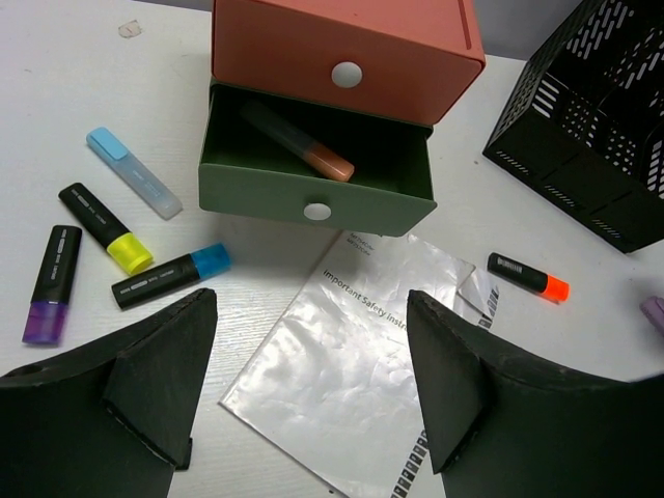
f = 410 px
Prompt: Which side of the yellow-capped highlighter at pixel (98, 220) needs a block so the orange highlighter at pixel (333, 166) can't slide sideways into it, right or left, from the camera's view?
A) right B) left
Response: A

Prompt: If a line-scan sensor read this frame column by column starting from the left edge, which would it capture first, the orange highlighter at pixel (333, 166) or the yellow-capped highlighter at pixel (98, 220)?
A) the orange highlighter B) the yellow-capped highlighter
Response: B

